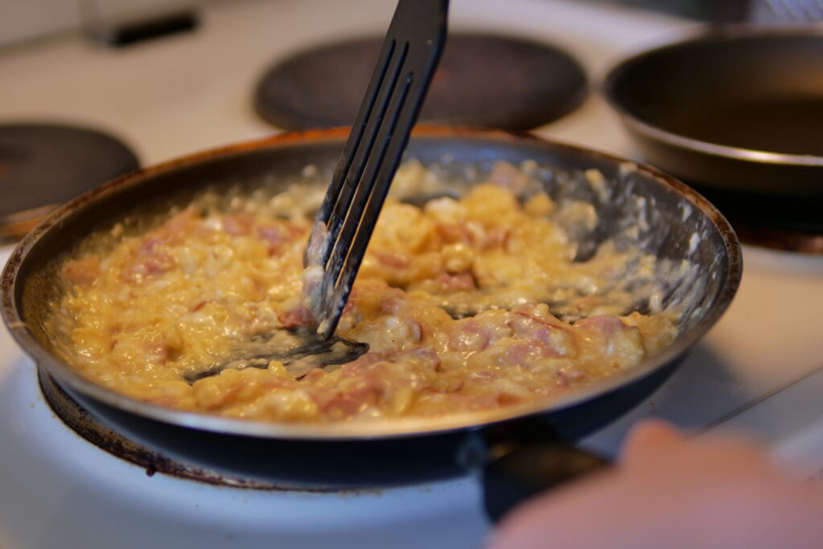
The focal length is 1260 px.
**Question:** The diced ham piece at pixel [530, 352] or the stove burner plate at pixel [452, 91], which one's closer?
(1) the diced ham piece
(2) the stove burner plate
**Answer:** 1

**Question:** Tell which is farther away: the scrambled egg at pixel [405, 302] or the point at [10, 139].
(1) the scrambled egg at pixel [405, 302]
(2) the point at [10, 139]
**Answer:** 2

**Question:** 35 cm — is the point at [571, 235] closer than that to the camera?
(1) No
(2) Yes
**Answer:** 1

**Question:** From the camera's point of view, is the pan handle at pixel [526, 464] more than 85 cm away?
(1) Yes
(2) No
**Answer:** 2

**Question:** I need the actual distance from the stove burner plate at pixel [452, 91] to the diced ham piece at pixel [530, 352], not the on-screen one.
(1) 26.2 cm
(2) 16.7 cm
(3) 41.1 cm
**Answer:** 1

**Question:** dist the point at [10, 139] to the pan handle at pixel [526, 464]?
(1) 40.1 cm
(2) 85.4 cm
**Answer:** 1

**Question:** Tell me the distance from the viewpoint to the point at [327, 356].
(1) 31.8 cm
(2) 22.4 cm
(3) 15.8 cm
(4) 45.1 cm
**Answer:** 4

